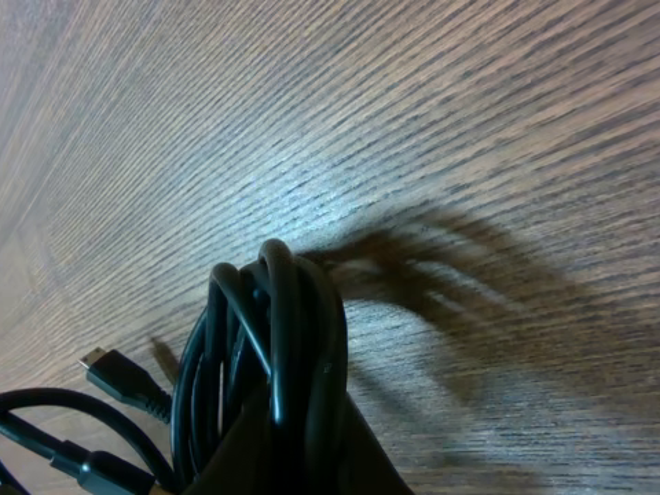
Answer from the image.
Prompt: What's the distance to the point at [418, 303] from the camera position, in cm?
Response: 11.2 cm

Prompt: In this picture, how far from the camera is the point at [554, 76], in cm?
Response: 8.8 cm

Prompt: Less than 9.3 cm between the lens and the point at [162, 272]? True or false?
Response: false

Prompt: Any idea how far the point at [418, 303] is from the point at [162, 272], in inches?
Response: 4.3 in

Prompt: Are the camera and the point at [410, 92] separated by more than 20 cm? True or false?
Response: false

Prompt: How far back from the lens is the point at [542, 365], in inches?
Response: 3.8 in

